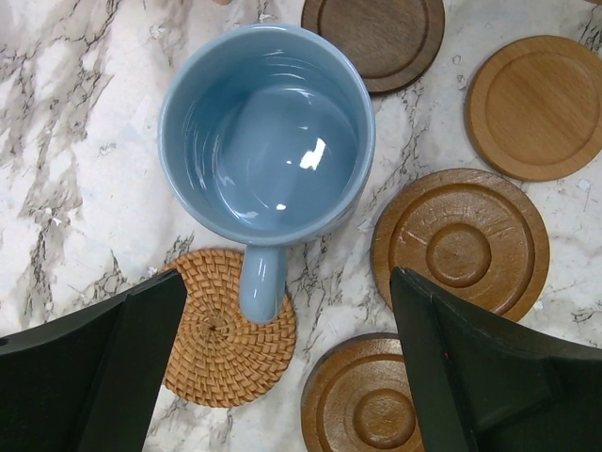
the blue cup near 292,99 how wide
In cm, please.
Approximately 8.6 cm.
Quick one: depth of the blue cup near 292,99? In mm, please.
Its depth is about 191 mm.
